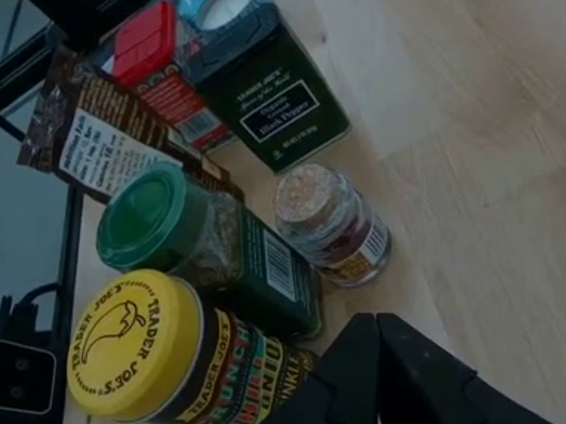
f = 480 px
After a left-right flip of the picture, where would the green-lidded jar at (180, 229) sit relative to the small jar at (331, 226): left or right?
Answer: right
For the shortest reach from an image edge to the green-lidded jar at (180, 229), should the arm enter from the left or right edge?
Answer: left
